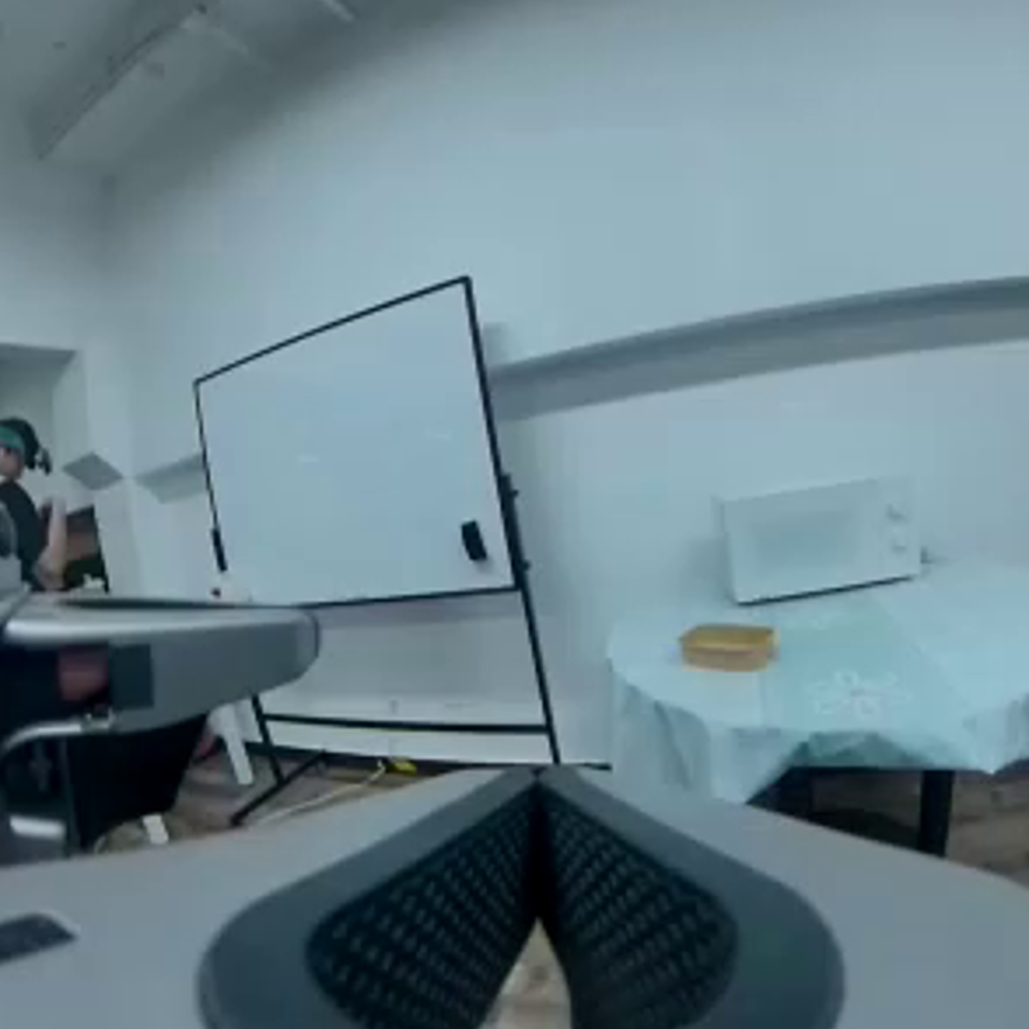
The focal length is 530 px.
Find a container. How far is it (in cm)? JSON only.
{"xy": [729, 649], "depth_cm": 87.0}
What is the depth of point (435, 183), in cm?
155.4
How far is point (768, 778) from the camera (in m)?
0.669
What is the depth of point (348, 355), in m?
1.531
